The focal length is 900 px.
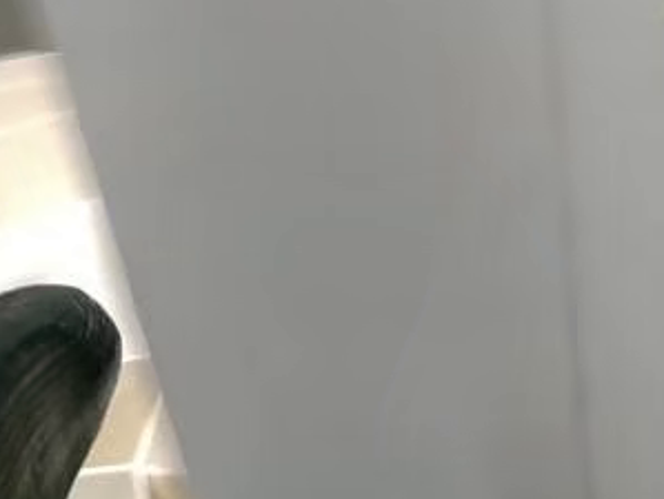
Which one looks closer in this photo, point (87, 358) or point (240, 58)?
point (240, 58)

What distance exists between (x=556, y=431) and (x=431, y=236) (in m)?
0.02

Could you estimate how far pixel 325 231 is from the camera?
0.07m

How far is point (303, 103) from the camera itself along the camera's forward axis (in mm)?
63

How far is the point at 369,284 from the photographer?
0.07 meters

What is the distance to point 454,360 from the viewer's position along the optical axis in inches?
2.88

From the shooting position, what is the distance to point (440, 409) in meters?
0.06

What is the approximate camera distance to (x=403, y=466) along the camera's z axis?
2.63 inches

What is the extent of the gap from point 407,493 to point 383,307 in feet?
0.05

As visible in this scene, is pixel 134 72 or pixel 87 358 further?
pixel 87 358

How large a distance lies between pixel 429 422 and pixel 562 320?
1.4 centimetres

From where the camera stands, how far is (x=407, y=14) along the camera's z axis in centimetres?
6.0

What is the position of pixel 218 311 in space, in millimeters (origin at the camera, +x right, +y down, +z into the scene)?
(-9, 5, 72)

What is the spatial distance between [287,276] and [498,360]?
0.059 ft

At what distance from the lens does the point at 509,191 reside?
67mm

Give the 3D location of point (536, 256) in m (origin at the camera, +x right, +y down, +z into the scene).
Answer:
(0.016, 0.000, 0.069)

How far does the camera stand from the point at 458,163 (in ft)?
0.21

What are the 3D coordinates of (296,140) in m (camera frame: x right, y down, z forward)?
(-0.003, -0.008, 0.064)
